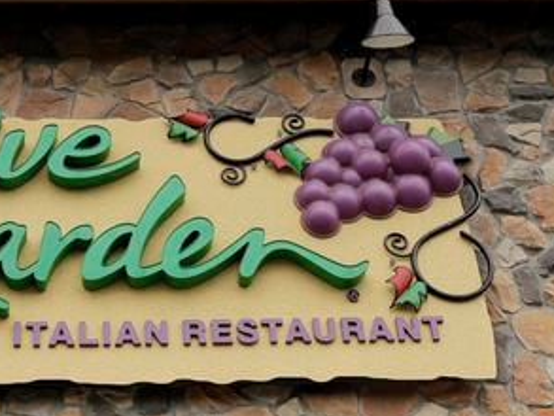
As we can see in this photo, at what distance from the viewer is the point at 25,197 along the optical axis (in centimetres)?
674

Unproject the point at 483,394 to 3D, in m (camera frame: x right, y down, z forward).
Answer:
(1.03, 0.94, 6.55)

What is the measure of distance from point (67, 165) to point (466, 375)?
2384 mm

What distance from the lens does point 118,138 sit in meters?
7.03

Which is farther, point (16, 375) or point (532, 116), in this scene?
point (532, 116)

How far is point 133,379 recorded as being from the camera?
245 inches

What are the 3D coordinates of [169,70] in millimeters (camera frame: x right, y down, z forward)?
(-641, -819, 7382)

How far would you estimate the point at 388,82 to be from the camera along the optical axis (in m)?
7.53

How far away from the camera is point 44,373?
6196 mm

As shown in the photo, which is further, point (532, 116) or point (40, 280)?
point (532, 116)

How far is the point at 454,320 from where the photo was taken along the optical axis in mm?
6642

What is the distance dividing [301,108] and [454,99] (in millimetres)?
926

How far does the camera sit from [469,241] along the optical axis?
6.96 m

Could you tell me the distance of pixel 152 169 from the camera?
6946mm

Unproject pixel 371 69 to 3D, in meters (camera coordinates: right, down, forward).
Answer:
(0.56, -0.84, 7.55)

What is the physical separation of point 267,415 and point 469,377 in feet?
3.40

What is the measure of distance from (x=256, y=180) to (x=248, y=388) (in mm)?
1240

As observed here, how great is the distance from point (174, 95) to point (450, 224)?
1744 millimetres

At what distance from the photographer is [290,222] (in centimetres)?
688

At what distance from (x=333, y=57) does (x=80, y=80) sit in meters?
1.53
